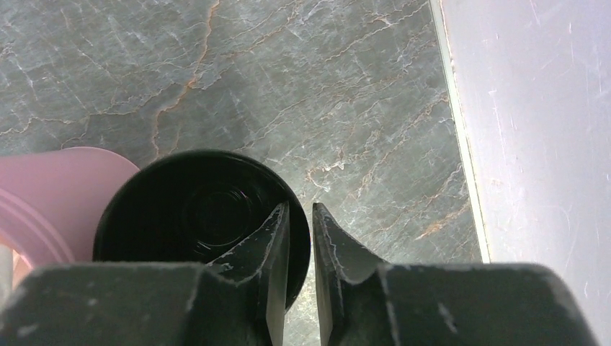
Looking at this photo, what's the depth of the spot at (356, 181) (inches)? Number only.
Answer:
11.8
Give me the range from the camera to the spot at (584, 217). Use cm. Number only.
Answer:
26.4
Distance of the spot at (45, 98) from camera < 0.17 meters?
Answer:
No
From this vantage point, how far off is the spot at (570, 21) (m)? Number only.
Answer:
0.222
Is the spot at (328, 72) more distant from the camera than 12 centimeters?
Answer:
Yes
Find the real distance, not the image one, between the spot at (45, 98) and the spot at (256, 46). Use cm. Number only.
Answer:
16.9
